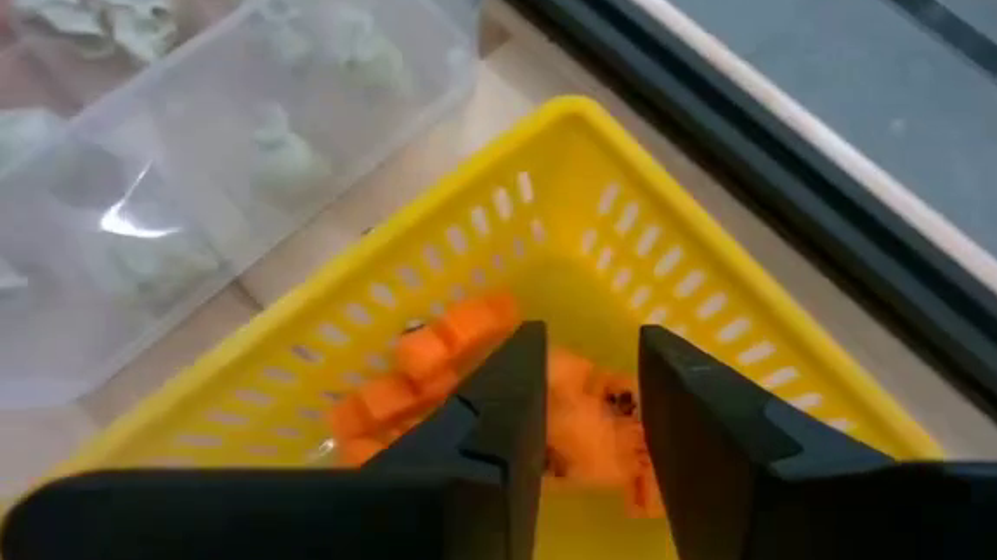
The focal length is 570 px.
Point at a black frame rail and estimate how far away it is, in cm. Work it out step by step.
Pixel: (989, 349)
Opposite edges: (777, 230), (832, 163)
Size in pixels = sqrt((832 - 777)**2 + (230 - 163)**2) = 87 px
Physical size ~ 2.5 cm
Distance = focal length * physical size / size in pixels = 570 * 2.5 / 87 = 16.4 cm
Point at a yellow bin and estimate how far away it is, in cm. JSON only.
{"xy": [560, 221], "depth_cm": 15.9}
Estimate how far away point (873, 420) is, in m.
0.109
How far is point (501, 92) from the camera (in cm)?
19.3
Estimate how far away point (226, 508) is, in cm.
3.4
